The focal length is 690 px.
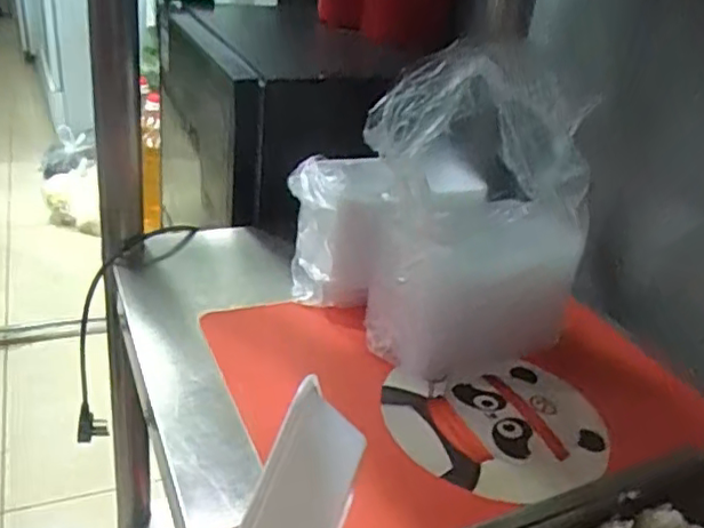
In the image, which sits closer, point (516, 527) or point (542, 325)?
point (516, 527)

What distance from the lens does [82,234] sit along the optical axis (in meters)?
2.603

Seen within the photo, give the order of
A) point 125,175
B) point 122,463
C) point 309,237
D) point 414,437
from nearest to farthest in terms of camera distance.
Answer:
point 414,437
point 309,237
point 122,463
point 125,175

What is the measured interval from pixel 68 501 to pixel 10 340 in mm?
653

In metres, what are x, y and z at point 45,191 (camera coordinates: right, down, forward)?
(-1.213, -0.287, 2.687)

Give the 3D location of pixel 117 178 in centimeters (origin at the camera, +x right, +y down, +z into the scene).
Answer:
(-39.1, -14.2, 113.8)

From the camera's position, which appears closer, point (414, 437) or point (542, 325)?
point (414, 437)

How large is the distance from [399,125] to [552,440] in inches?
11.18

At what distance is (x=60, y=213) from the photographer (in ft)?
8.753

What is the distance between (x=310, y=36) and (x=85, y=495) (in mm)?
1418

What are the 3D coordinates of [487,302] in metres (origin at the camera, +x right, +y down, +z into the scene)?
(0.117, 0.033, 0.607)

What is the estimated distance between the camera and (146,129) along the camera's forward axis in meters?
2.720

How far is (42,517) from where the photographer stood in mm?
1667

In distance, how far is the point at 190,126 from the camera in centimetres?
245.4

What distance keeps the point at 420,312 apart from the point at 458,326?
0.120ft

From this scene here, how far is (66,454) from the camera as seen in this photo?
6.306ft

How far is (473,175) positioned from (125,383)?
1.478 ft

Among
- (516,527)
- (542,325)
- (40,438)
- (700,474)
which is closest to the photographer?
(516,527)

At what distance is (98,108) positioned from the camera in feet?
2.988

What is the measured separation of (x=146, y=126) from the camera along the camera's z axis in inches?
107.31

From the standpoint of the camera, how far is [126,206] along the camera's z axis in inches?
47.62

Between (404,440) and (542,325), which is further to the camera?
(542,325)

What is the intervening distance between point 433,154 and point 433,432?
0.806ft
